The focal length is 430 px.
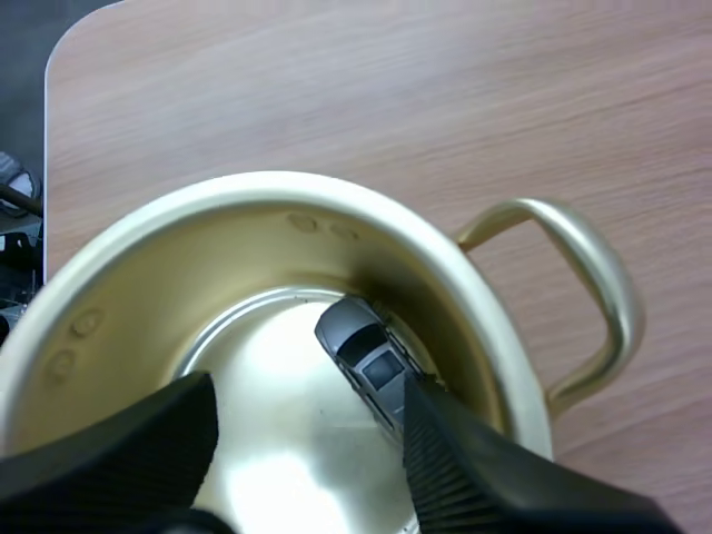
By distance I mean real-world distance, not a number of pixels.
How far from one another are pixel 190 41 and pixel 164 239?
17.1 centimetres

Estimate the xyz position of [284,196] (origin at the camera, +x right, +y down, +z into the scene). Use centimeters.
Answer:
(-2.4, -2.4, 13.6)

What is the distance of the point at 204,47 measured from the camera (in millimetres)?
252

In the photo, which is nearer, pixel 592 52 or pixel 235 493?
pixel 235 493

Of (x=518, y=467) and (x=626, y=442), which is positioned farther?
(x=626, y=442)

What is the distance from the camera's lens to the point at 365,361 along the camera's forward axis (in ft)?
0.503

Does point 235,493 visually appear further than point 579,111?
No

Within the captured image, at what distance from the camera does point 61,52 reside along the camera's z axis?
26.6cm

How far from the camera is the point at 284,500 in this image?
0.171 meters

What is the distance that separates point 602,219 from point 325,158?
5.28 inches

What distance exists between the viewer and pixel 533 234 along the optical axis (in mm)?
195

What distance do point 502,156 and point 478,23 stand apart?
0.083 metres

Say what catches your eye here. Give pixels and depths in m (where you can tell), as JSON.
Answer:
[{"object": "pot", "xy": [279, 185], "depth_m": 0.136}, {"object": "loop handle", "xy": [606, 294]}, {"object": "car", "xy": [369, 358], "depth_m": 0.153}]

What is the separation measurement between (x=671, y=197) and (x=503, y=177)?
0.243 ft

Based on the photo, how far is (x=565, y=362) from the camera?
0.583ft

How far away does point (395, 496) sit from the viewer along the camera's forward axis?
0.167 metres

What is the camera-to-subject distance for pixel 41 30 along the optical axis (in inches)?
53.58

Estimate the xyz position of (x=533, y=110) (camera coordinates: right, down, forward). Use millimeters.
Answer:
(87, -80, 213)
